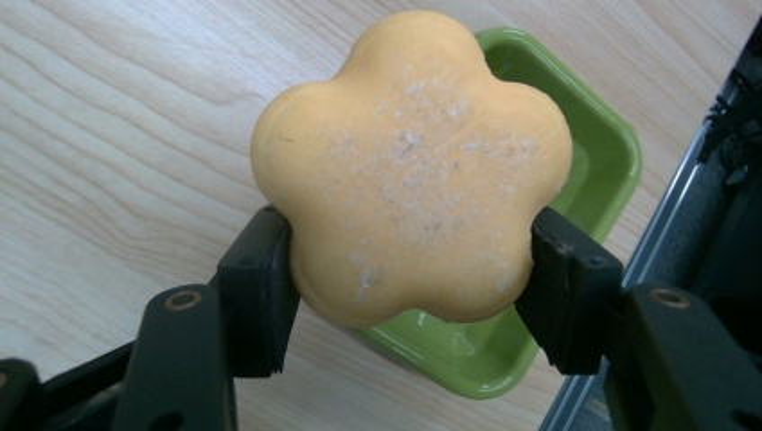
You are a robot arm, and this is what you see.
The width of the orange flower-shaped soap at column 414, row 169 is 5.9 centimeters.
